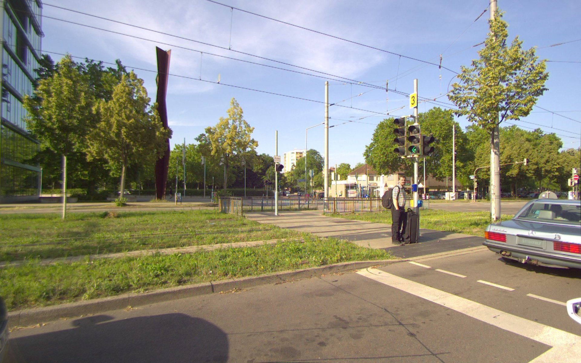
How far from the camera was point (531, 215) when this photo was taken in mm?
5860

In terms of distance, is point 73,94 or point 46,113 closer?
point 46,113

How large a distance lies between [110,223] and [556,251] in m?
12.8

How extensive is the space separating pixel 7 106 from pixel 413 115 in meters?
38.7

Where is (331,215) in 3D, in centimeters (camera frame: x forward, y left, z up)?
(1511, -198, -154)

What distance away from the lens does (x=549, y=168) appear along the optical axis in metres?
62.1

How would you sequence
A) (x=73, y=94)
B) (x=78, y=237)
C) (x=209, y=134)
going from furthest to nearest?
(x=209, y=134) > (x=73, y=94) > (x=78, y=237)

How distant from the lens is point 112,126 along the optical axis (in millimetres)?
23796

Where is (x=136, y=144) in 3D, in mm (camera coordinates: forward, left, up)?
(26753, 14041, 3381)

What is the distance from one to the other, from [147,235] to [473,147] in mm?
71704

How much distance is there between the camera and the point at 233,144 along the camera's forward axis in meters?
31.3

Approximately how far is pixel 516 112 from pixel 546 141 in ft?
254

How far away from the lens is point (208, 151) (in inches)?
1275

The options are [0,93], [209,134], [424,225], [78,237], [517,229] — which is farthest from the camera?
[0,93]

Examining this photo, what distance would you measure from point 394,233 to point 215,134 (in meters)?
24.4

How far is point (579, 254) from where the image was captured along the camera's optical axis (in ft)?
14.1

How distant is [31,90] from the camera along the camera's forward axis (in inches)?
472

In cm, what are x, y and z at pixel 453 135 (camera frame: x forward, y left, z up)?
(5260, -2832, 810)

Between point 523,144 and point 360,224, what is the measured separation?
61.6 metres

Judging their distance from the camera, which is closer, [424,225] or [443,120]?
[424,225]

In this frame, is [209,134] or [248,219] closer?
[248,219]

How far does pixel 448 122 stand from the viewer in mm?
51169

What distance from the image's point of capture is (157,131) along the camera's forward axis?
25.6m
